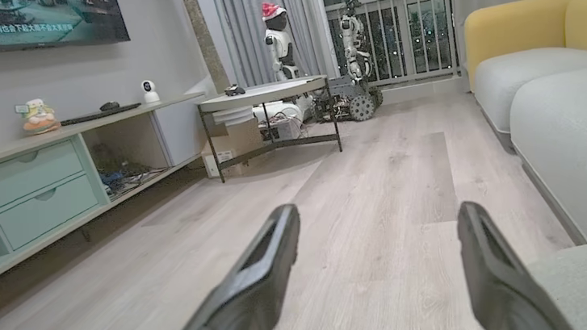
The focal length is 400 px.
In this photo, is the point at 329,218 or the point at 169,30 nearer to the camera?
the point at 329,218

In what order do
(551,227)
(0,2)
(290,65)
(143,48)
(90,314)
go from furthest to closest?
(290,65) > (143,48) > (0,2) > (90,314) > (551,227)

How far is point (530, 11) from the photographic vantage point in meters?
2.444

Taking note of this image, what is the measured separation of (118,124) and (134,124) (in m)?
0.105

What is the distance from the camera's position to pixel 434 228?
4.103 ft

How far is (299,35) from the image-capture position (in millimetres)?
3850

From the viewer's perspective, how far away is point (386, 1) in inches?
151.19

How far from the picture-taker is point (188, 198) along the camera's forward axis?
2.413 meters

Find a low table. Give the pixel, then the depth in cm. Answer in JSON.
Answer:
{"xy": [274, 90], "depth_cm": 234.5}

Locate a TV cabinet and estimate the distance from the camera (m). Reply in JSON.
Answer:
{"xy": [21, 183], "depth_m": 1.678}

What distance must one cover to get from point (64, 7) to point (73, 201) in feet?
3.434

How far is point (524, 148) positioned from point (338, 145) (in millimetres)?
1356

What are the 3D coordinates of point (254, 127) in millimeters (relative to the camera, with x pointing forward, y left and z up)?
(2729, 241, 243)

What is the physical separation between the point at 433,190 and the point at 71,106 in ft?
6.208

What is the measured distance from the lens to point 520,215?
3.815 feet

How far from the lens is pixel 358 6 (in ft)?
12.307

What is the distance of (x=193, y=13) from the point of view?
3.018m

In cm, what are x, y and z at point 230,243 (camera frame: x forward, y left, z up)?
(161.2, 22.8, -29.7)

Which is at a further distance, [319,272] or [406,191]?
[406,191]
